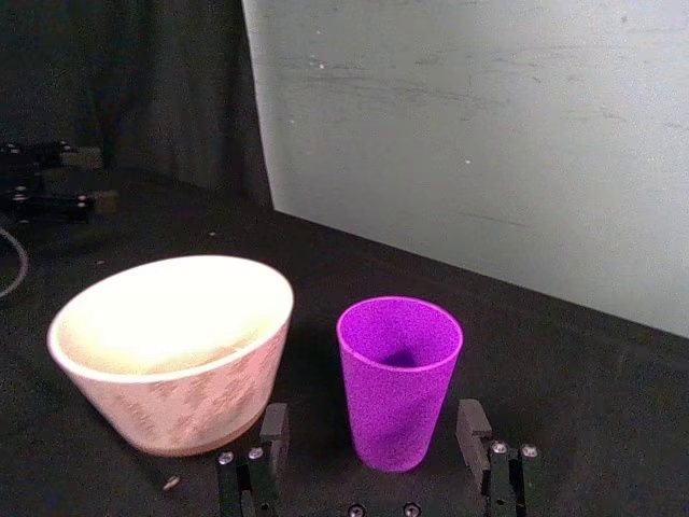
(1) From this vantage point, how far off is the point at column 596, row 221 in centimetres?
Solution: Its depth is about 63.1 cm.
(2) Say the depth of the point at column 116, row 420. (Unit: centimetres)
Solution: I'd estimate 22.0 cm.
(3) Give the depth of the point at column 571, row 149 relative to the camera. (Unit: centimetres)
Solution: 61.8 cm from the camera.
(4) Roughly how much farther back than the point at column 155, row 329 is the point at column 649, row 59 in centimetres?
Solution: The point at column 649, row 59 is 23.0 cm farther back.
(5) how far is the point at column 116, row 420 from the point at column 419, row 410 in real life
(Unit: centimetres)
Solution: About 15.7 cm apart.
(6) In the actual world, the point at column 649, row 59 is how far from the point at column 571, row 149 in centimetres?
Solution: ~13.6 cm
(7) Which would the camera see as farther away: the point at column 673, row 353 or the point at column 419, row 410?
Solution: It would be the point at column 673, row 353.
